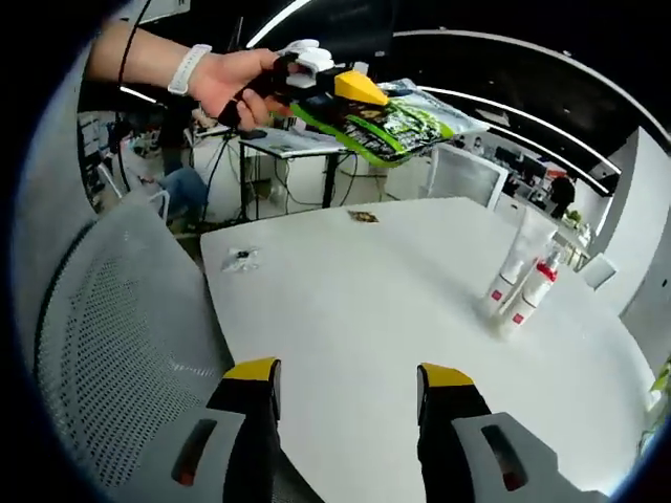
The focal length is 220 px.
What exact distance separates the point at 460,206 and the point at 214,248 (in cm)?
87.6

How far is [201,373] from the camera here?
15.5 cm

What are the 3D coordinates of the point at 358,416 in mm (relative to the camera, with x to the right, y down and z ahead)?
(8, 144, 171)

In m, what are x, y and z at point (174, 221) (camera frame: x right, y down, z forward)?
(-1.313, -0.309, 1.263)

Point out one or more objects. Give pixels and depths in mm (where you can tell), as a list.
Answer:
- white table [388,314]: 285 mm
- grey mesh chair [115,335]

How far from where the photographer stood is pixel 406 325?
276mm

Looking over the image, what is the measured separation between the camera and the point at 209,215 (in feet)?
4.669

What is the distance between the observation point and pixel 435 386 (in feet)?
0.268

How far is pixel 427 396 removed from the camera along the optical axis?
7.7 centimetres

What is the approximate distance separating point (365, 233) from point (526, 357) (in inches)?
15.46

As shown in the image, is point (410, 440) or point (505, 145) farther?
point (505, 145)

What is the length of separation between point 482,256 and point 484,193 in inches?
29.92

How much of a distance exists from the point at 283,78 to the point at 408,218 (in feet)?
1.576

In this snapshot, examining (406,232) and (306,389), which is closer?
(306,389)

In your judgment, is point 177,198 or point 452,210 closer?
point 452,210

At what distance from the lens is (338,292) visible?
0.304 meters

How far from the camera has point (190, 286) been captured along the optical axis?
0.233 metres

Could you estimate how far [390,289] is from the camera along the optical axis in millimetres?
328
